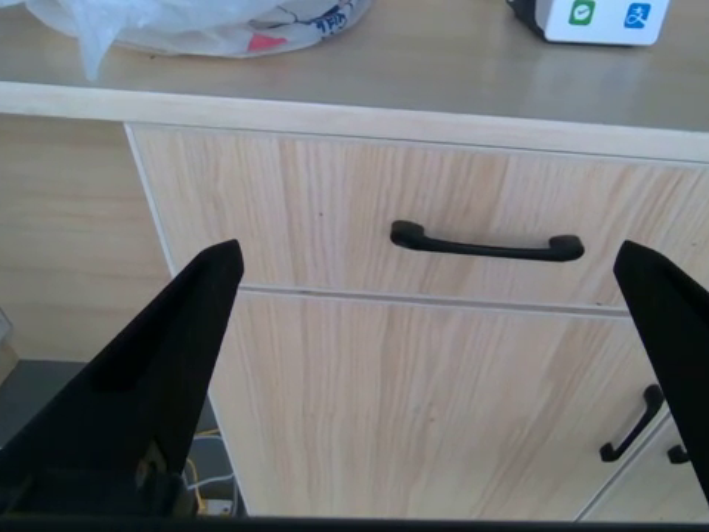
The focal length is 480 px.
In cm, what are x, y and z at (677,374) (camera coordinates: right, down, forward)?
(6.6, 2.2, 9.4)

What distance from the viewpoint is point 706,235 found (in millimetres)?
303

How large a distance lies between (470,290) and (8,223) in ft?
3.306

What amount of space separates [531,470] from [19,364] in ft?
4.174

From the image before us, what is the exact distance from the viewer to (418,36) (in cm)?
36.8

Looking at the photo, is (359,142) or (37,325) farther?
(37,325)

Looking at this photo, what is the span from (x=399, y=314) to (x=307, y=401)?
15.1cm

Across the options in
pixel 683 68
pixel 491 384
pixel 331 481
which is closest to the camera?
pixel 683 68

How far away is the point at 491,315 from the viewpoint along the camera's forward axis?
1.209 feet

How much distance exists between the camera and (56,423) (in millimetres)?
74

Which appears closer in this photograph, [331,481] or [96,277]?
[331,481]

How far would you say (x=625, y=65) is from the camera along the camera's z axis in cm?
34.1

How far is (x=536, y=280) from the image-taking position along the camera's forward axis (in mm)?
339

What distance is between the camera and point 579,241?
12.02 inches

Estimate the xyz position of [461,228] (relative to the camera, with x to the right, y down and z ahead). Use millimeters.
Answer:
(69, -24, 313)

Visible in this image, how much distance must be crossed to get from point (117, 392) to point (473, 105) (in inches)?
9.79

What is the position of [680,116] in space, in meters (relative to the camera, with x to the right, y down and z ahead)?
(0.195, -0.090, 0.278)

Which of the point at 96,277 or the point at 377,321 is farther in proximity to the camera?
the point at 96,277

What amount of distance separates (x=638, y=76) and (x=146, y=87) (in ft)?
1.033

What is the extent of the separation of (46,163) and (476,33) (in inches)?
32.42

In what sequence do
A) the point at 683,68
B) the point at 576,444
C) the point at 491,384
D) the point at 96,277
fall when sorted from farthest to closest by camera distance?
the point at 96,277 → the point at 576,444 → the point at 491,384 → the point at 683,68

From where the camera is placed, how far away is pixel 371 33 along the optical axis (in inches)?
14.45

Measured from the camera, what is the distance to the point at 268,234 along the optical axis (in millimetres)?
329
